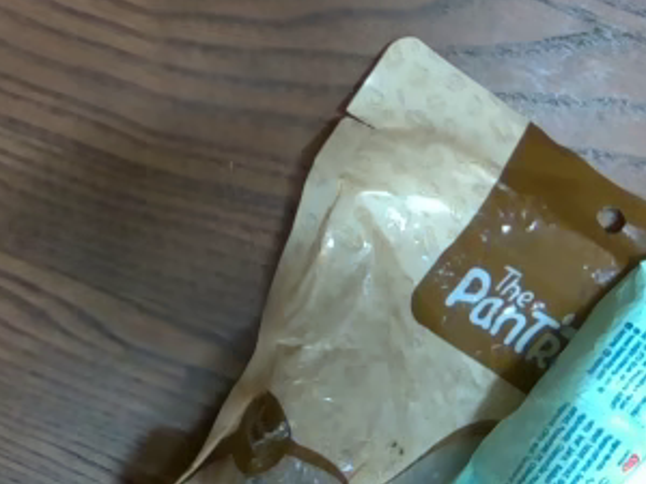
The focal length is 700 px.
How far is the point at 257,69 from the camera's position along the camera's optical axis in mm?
200

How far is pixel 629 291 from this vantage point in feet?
0.624

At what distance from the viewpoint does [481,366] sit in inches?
8.12

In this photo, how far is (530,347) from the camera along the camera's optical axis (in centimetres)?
20.3

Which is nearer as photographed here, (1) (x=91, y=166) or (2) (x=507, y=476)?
(2) (x=507, y=476)

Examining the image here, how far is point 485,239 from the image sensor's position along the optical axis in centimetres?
20.2

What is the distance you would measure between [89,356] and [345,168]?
99 millimetres

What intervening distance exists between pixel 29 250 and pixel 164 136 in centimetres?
5.6

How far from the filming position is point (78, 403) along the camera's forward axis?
0.720 feet

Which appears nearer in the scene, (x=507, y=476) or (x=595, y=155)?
(x=507, y=476)

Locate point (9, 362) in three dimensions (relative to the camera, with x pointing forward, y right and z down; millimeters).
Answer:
(218, -101, 39)

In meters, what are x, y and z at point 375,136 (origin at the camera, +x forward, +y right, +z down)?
(0.202, 0.015, -0.030)

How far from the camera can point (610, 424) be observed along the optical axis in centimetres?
17.6

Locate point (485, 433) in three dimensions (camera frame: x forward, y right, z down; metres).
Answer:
(0.207, 0.048, 0.057)

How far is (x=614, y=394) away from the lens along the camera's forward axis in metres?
0.177

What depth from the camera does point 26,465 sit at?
224 mm

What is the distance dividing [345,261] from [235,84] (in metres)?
0.060

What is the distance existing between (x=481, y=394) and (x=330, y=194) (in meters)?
0.074

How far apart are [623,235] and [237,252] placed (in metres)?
0.111
